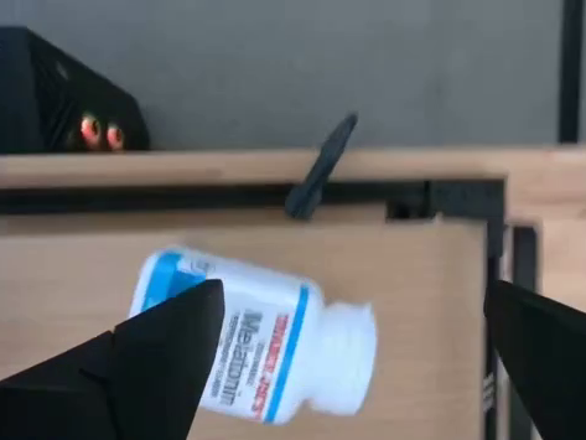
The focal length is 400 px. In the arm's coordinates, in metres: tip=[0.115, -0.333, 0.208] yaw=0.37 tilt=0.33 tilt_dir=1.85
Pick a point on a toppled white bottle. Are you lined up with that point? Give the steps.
Toppled white bottle: at (297, 345)
Where the gripper would land: (340, 264)
Gap right in the image ~ -0.018 m
Gap up in the image ~ -0.022 m
Image right, in the arm's axes = (cos(yaw), sin(yaw)) = (cos(0.37), sin(0.37)) = (0.932, 0.362)
Image up, in the arm's axes = (-sin(yaw), cos(yaw)) = (-0.362, 0.932)
Move = gap right * image right + gap up * image up = -0.018 * (0.932, 0.362) + (-0.022) * (-0.362, 0.932) = (-0.009, -0.027) m
New position = tip + move = (0.115, -0.333) + (-0.009, -0.027) = (0.106, -0.360) m
Distance to move = sqrt((-0.009)**2 + (-0.027)**2) = 0.028 m
Lined up (within 0.02 m)? 0.028 >= 0.02, so no
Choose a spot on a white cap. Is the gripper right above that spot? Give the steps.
White cap: at (345, 353)
Where the gripper would land: (340, 264)
Gap right in the image ~ -0.001 m
Gap up in the image ~ -0.027 m
Image right, in the arm's axes = (cos(yaw), sin(yaw)) = (cos(0.37), sin(0.37)) = (0.932, 0.362)
Image up, in the arm's axes = (-sin(yaw), cos(yaw)) = (-0.362, 0.932)
Move = gap right * image right + gap up * image up = -0.001 * (0.932, 0.362) + (-0.027) * (-0.362, 0.932) = (0.009, -0.026) m
New position = tip + move = (0.115, -0.333) + (0.009, -0.026) = (0.124, -0.359) m
Distance to move = sqrt(0.009**2 + (-0.026)**2) = 0.028 m
Lined up (within 0.02 m)? 0.028 >= 0.02, so no
